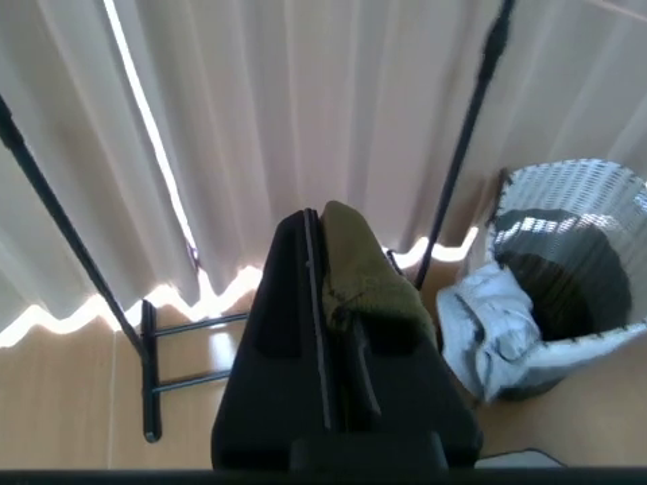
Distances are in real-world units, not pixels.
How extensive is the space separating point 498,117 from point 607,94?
10.66 inches

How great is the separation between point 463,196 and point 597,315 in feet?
1.418

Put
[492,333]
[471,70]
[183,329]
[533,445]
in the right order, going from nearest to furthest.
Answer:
[492,333]
[471,70]
[533,445]
[183,329]

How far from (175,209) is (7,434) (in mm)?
732

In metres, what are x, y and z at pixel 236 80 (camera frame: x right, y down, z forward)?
(-0.164, -0.305, 0.818)

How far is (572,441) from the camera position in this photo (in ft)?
3.608

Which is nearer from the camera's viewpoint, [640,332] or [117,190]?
[640,332]

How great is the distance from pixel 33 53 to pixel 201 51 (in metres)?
0.279

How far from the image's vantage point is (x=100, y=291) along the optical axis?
0.884 m

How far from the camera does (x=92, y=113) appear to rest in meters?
0.826

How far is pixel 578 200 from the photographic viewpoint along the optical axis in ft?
3.706

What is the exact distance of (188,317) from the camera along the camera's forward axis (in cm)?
127.6

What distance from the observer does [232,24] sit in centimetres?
73.4

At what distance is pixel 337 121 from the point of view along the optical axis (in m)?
0.944

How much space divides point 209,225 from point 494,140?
0.729 metres

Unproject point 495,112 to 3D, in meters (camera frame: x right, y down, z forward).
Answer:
(0.393, -0.301, 1.056)

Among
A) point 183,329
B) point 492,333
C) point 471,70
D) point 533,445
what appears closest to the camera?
point 492,333

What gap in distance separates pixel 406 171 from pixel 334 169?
207 mm

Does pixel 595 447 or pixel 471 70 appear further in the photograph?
pixel 595 447

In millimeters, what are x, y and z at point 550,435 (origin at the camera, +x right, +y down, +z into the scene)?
(540, 463, 1106)

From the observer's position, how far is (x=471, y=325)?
0.782m

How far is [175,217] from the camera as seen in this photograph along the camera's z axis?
3.380ft

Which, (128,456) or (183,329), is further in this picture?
(183,329)
